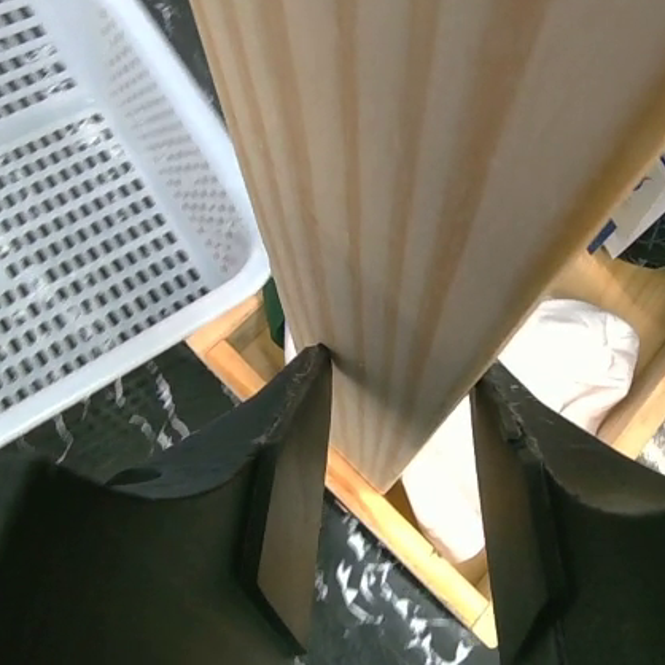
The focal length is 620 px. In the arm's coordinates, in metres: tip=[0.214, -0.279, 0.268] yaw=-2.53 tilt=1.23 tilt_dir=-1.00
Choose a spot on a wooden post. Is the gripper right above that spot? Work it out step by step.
Wooden post: at (427, 140)
Where the gripper would land: (404, 369)
Offset right in the picture ≈ -0.009 m, after correcting for the viewing angle (in raw pixels, the point is right of the landing spot)
Offset up in the picture ≈ 0.004 m
Picture right, in the arm's axes = (cos(yaw), sin(yaw)) = (cos(-2.53), sin(-2.53)) = (-0.819, -0.574)
Picture up, in the arm's axes = (-sin(yaw), cos(yaw)) = (0.574, -0.819)
Move = offset right × picture right + offset up × picture up = -0.009 × (-0.819, -0.574) + 0.004 × (0.574, -0.819) = (0.010, 0.002) m
Goal = tip + move = (0.214, -0.279) + (0.010, 0.002) = (0.224, -0.277) m
Length of the move = √(0.010² + 0.002²) = 0.010 m
Lined up (within 0.02 m)? 0.010 < 0.02, so yes
